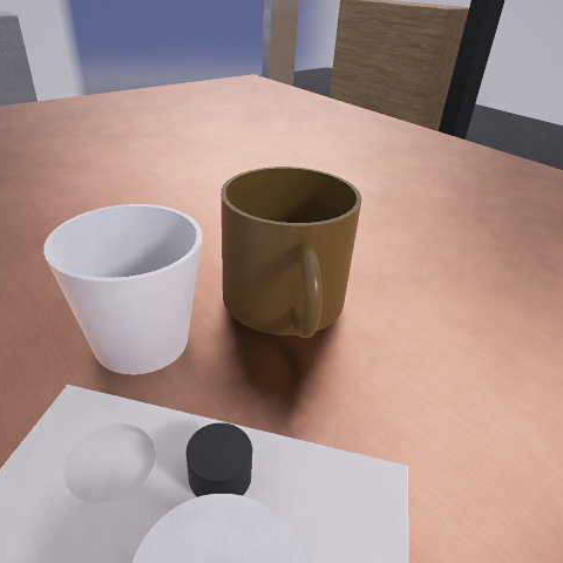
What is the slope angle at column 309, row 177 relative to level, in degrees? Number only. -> 89
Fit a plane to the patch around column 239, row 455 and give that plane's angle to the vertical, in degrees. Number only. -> 90
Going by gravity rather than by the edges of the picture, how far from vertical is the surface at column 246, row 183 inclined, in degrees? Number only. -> 0
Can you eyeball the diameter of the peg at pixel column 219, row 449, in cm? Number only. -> 2.9
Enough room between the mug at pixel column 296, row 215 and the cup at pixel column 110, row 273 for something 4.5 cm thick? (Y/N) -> N
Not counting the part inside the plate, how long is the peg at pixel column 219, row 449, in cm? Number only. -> 1.9
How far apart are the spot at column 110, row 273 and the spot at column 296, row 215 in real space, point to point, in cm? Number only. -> 14.1
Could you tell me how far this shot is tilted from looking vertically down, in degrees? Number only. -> 55
